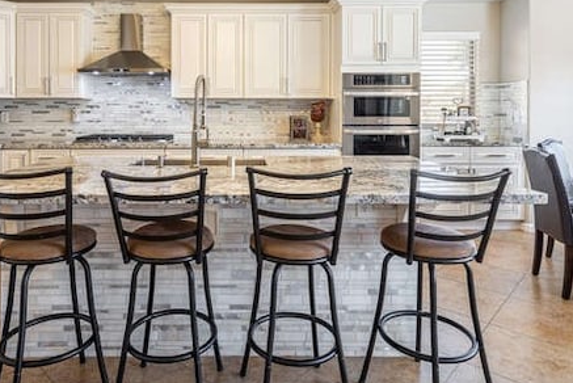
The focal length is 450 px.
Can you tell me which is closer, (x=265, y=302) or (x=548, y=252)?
(x=265, y=302)

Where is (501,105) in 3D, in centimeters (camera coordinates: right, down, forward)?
(242, -99, 530)

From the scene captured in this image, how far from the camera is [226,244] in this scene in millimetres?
2263

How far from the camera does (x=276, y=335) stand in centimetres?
237

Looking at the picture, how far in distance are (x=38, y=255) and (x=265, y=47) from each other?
344 centimetres

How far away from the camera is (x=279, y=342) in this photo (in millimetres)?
2382

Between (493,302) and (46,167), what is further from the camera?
(493,302)

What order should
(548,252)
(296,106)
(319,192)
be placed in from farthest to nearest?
1. (296,106)
2. (548,252)
3. (319,192)

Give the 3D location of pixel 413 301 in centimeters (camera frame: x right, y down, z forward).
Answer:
(64, 55, 242)

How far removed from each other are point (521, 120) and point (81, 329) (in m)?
4.68

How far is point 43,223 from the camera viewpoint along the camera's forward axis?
2205 millimetres

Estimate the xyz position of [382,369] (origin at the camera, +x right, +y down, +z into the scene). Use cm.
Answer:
(46, 87, 234)

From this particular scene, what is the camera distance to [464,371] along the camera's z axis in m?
2.35

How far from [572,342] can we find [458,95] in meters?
3.36

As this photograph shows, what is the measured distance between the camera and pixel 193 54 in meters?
4.55

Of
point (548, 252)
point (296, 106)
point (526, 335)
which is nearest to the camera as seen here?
point (526, 335)

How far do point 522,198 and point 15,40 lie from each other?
185 inches

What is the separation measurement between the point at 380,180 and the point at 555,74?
3.65m

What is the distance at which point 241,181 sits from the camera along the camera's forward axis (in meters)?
2.12

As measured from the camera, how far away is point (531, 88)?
15.8ft

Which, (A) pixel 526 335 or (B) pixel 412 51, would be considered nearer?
(A) pixel 526 335

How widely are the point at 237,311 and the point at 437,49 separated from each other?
13.8 feet

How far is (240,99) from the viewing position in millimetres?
4773
